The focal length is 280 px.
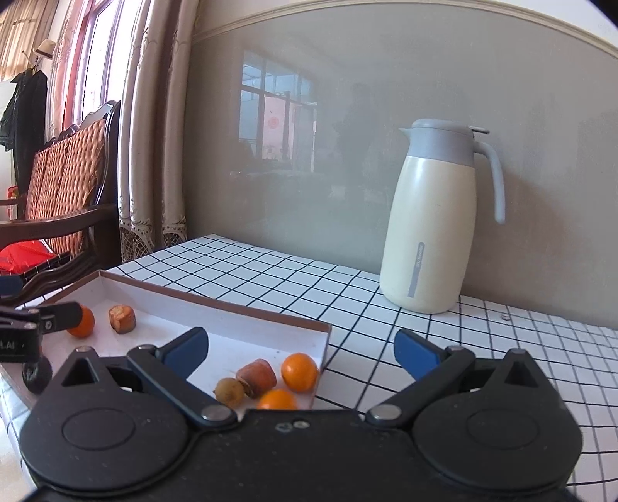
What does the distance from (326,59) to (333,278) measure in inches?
17.16

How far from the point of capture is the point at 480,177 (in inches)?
16.06

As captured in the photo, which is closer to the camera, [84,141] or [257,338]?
[257,338]

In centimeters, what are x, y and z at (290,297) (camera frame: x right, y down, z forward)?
(-1.7, 5.2, 42.8)

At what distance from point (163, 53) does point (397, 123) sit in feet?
1.989

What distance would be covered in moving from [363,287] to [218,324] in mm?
255

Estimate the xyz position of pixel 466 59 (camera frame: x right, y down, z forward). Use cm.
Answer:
(29.1, -36.1, 35.2)

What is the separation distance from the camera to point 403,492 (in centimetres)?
3.5

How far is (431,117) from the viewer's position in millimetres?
423

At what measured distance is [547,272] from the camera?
0.383m

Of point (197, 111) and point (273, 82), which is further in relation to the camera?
point (197, 111)

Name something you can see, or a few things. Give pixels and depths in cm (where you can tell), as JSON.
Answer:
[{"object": "dark mangosteen", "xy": [37, 377]}, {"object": "grey lid", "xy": [443, 125], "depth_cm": 31.9}, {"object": "small greenish fruit", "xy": [230, 391], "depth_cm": 21.6}]

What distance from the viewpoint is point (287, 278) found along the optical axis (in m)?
0.486

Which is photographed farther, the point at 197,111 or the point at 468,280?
the point at 197,111

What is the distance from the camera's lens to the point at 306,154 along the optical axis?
21.83 inches

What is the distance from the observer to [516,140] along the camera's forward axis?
1.177 ft

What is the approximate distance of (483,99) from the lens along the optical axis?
0.366m

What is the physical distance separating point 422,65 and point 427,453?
0.562 meters
